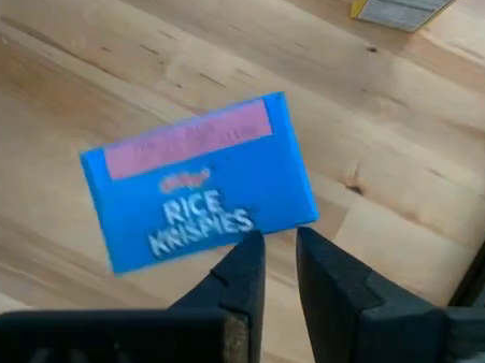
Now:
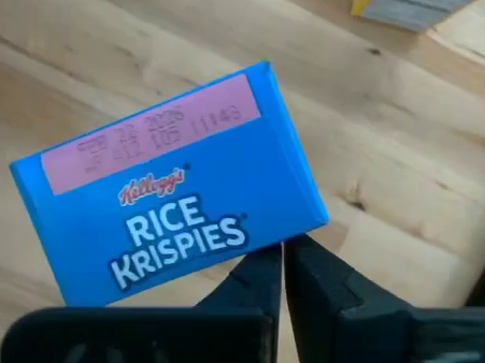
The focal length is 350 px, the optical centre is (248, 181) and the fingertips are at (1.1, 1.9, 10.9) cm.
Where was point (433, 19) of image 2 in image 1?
[421, 20]
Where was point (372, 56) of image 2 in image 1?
[370, 54]
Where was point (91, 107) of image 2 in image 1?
[123, 99]
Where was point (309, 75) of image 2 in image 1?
[311, 71]
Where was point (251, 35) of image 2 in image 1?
[260, 36]
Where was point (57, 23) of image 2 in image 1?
[95, 26]
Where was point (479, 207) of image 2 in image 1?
[472, 194]
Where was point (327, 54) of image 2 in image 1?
[328, 51]
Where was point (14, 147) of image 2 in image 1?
[59, 133]
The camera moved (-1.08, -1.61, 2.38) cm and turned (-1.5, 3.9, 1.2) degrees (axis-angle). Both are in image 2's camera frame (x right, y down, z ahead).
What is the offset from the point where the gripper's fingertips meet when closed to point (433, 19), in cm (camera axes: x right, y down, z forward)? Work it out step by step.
In image 1: (421, 20)
Lens distortion: small
With the camera's turn undone = (421, 20) rotated by (1.5, -3.9, -1.2) degrees = (391, 11)
Disparity in x = 391 - 433 = -42 px
Pixels from centre = 391 - 248 = 143 px
Depth = (focal length * move right - pixels from centre * move ahead) / disparity = (350 * (-1.08) - 143 * 2.38) / (-42) = (-378 - 340.34) / (-42) = -718.34 / (-42) = 17.1 cm
Right of the camera ≈ 9.2 cm
Down from the camera ≈ -8.0 cm
From the fingertips = (right, down, depth) - fingertips = (9.2, -8.0, 17.1) - (1.1, 1.9, 10.9) = (8.1, -9.9, 6.2) cm
If I closed now, would that point be between the fingertips? no
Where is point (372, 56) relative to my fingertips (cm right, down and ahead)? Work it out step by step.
In image 1: (370, 54)
Lens distortion: small
With the camera's turn undone = (370, 54) rotated by (1.5, -3.9, -1.2) degrees = (342, 44)
Disparity in x = 342 - 372 = -30 px
Pixels from centre = 342 - 248 = 94 px
Depth = (focal length * move right - pixels from centre * move ahead) / disparity = (350 * (-1.08) - 94 * 2.38) / (-30) = (-378 - 223.72) / (-30) = -601.72 / (-30) = 20.1 cm
Right of the camera = (x - centre x) * depth / focal length = (372 - 248) * 20.1 / 350 = 7.1 cm
Down from the camera = (y - centre y) * depth / focal length = (56 - 181) * 20.1 / 350 = -7.2 cm
From the fingertips = (right, down, depth) - fingertips = (7.1, -7.2, 20.1) - (1.1, 1.9, 10.9) = (6.0, -9.1, 9.2) cm
If I closed now, would that point be between the fingertips? no
